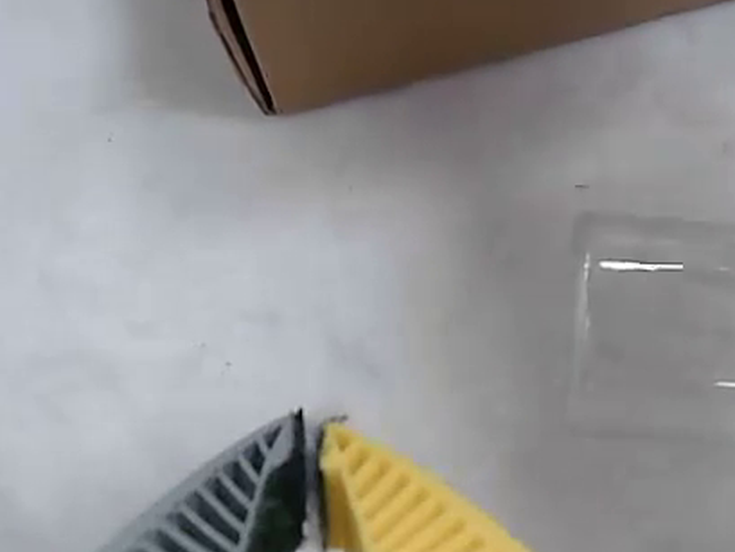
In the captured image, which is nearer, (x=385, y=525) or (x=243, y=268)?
(x=385, y=525)

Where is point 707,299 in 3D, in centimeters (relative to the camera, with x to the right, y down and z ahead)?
(7.0, 0.5, 16.7)

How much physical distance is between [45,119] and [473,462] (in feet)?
0.467

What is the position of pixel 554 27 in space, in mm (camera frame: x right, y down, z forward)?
(45, -59, 196)

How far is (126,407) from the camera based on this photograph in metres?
0.177

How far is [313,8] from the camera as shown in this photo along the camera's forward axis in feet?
0.578

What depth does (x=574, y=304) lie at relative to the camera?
169mm

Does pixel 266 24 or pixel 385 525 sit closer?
pixel 385 525

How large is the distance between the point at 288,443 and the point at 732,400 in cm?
8.9

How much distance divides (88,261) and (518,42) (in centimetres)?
11.5

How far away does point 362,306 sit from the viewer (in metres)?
0.176

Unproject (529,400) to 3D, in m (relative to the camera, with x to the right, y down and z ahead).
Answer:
(0.032, 0.025, 0.162)

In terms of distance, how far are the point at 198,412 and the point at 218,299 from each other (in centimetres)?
2.6

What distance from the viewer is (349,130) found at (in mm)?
199

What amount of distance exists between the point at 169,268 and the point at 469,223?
70 mm

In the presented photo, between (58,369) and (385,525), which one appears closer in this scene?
(385,525)

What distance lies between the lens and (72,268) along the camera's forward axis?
0.193 metres

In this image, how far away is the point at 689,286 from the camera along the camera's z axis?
16.8 cm

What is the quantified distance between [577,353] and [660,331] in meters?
0.017

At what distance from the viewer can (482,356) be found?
0.167 m

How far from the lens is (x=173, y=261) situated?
18.9 centimetres
